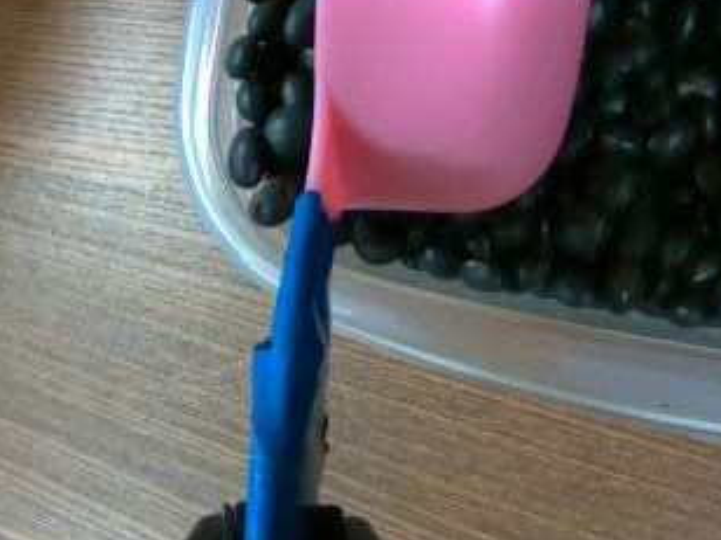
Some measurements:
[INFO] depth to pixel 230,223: 13.5 centimetres.
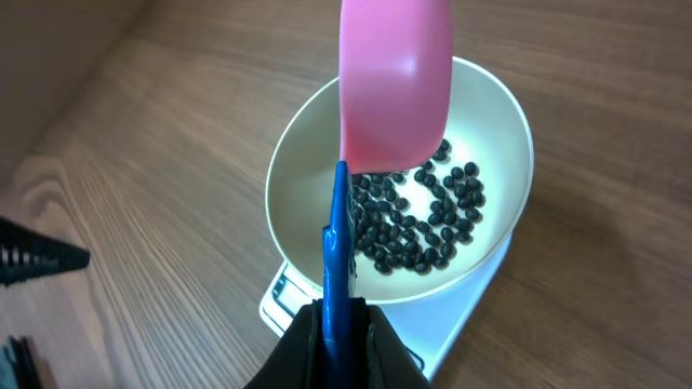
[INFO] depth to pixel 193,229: 41.3 centimetres.
